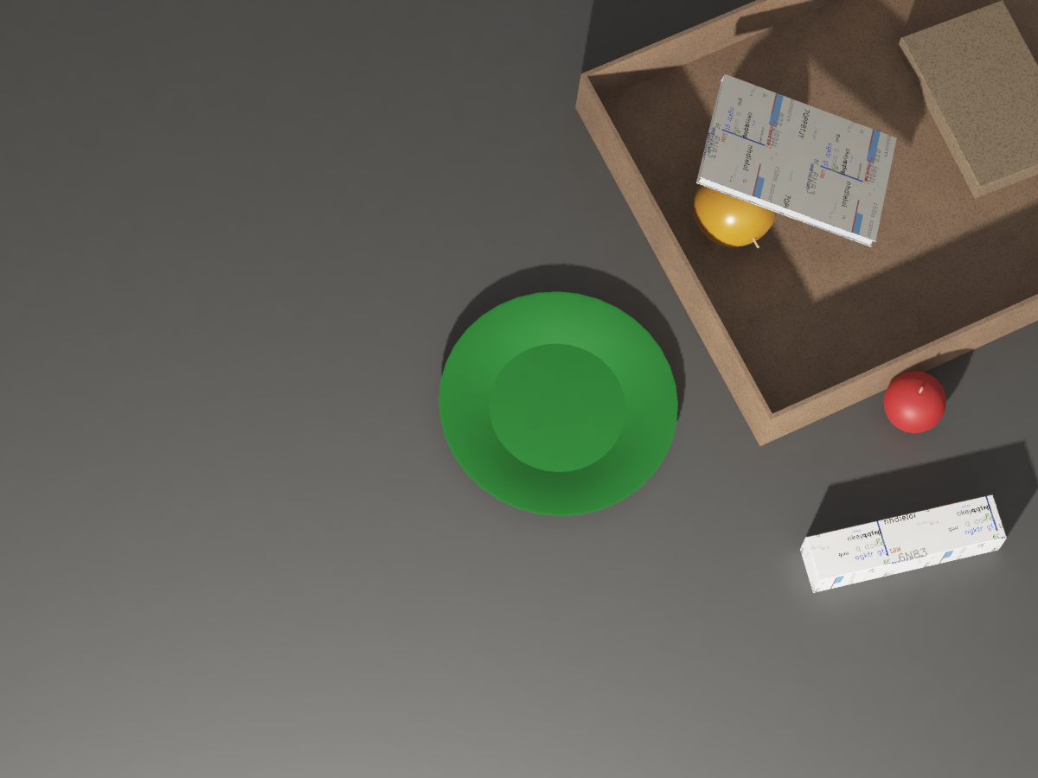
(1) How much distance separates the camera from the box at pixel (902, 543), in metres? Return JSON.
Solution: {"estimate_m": 2.93}
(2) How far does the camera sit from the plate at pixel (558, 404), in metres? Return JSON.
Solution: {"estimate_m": 2.99}
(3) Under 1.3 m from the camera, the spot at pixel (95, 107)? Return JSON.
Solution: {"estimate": false}
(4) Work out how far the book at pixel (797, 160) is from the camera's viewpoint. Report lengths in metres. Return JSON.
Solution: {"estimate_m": 3.01}
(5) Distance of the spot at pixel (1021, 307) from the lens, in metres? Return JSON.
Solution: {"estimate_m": 2.99}
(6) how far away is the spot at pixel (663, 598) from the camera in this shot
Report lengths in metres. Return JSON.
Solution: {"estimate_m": 2.93}
